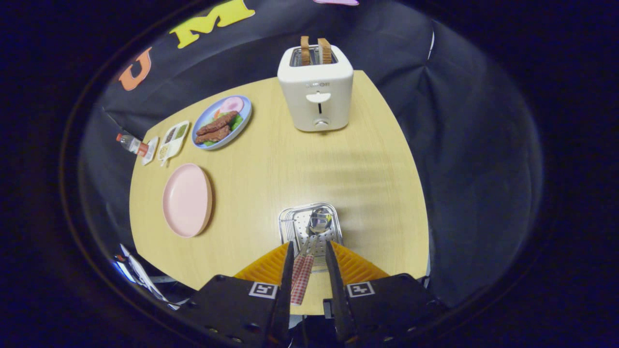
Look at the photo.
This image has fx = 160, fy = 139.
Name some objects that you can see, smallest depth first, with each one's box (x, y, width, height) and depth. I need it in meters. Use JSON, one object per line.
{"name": "white toaster", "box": [278, 45, 75, 86], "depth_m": 0.213}
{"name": "blue plate", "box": [192, 95, 59, 55], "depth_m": 0.379}

